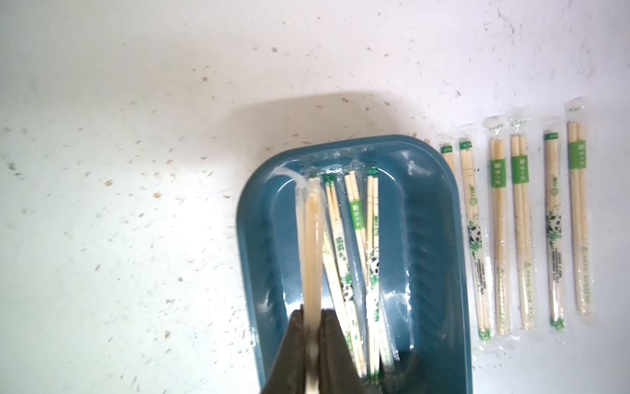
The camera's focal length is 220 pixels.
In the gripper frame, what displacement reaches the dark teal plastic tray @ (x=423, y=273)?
Right 10.6 cm; down 7.2 cm; forward 9.7 cm.
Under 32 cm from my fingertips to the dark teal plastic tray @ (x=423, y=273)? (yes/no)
Yes.
